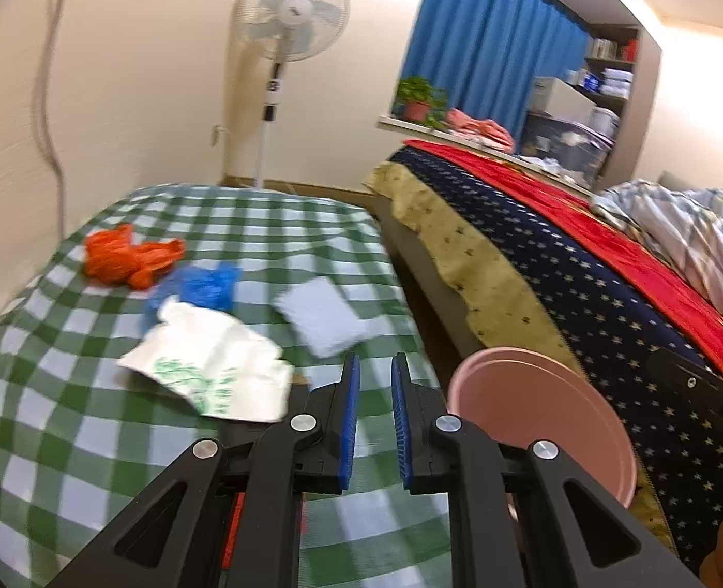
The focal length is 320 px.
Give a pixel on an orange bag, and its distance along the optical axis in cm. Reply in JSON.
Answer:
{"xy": [128, 255], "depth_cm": 26.5}

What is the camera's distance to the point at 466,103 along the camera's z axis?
1973 mm

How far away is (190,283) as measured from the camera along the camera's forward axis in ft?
0.84

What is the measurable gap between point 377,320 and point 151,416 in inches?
8.97

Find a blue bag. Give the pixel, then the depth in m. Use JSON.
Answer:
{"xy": [200, 284], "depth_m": 0.260}

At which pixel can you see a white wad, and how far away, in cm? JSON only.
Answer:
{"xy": [325, 315], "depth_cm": 29.5}

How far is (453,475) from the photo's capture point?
65mm

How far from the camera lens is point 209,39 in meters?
0.65

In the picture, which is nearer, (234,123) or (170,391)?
(170,391)

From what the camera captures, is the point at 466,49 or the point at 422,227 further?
the point at 466,49

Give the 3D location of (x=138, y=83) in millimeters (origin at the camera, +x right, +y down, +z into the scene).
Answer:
(-425, -384, 384)

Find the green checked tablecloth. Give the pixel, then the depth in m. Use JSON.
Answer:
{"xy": [252, 224], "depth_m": 0.467}

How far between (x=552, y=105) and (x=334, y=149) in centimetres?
172.8

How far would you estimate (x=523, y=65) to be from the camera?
1.81 m

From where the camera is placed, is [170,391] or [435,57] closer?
[170,391]

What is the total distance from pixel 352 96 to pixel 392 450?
1.56m

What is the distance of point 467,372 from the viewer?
0.32 meters

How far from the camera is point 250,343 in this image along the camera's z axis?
251 mm

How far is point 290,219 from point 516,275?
1.261 feet

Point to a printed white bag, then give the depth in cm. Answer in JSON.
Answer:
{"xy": [211, 364], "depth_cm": 21.2}

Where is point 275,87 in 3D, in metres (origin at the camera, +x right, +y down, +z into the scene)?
(-0.362, -0.835, 1.068)

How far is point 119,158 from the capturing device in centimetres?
41.3
